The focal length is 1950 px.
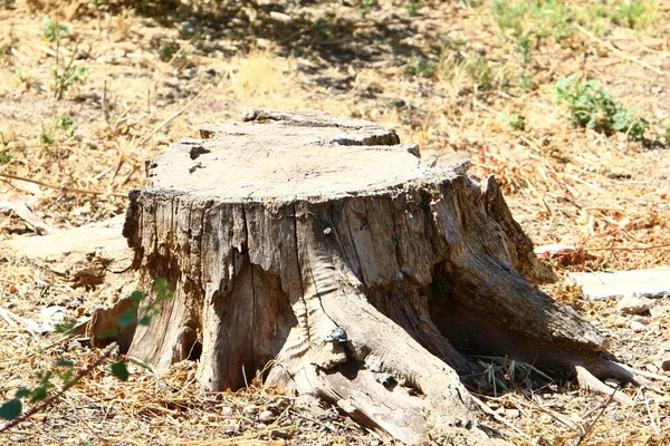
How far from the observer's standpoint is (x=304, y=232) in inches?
261

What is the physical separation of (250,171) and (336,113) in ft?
19.2

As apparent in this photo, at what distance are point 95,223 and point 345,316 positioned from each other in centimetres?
345

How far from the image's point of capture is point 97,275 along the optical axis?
8547 mm

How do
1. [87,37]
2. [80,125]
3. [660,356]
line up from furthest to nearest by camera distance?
[87,37] > [80,125] > [660,356]

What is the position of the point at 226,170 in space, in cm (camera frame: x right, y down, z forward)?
(-42, -21, 757)

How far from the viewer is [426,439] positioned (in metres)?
5.96

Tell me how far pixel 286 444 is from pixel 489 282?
4.61 ft

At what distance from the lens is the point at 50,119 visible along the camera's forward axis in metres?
12.4

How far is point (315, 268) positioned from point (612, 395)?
1.11 m

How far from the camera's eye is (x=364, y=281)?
269 inches

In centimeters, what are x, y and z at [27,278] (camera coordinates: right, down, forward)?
(-137, 25, 866)

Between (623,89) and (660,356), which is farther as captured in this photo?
(623,89)

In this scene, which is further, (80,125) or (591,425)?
(80,125)

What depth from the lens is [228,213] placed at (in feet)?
21.6

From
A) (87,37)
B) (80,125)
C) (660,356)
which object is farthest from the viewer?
(87,37)

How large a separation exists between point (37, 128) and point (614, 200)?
11.8 feet

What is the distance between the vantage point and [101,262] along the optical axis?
845cm

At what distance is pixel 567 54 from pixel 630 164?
3201 mm

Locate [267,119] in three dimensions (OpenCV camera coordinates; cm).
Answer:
(-32, -50, 936)

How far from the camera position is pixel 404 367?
20.9 ft

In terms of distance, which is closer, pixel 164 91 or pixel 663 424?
pixel 663 424

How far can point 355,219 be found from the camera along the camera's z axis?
265 inches
